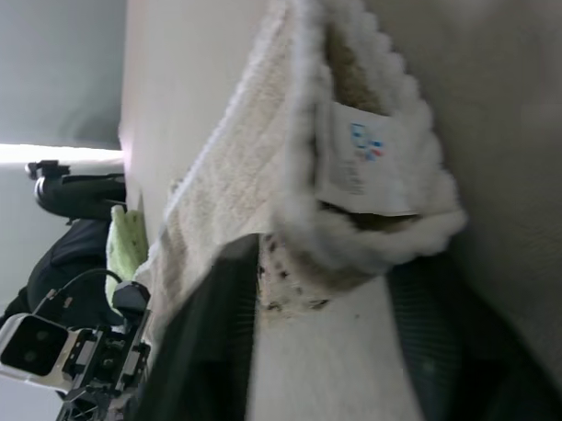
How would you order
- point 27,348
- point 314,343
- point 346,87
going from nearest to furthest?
point 346,87
point 314,343
point 27,348

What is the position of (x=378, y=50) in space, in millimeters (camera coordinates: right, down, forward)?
(27, -45, 102)

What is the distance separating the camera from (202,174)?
0.215 meters

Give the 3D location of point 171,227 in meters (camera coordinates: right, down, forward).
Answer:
(-0.081, 0.012, 0.267)

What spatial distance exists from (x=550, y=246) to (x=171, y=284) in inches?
9.16

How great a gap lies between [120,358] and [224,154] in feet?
0.705

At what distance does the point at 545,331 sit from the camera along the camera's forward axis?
0.253ft

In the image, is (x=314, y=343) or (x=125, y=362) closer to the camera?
(x=314, y=343)

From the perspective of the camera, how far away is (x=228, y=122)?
17.9cm

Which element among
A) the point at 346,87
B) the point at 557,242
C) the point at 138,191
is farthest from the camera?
the point at 138,191

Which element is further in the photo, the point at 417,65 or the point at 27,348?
the point at 27,348

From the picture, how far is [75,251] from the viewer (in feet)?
2.836

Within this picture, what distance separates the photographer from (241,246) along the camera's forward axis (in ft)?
0.274

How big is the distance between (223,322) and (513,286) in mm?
65

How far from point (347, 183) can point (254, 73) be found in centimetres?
9.5

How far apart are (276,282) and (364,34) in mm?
75

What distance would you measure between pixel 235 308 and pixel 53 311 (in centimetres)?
33.6

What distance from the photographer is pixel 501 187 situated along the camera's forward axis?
0.273 ft

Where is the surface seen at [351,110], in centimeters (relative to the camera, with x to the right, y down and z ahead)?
(1.8, -2.5, 9.2)

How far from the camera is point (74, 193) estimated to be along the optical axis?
86.7 centimetres

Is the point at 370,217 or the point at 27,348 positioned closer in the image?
the point at 370,217

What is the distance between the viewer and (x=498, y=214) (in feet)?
0.275

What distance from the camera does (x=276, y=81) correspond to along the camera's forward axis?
0.467ft
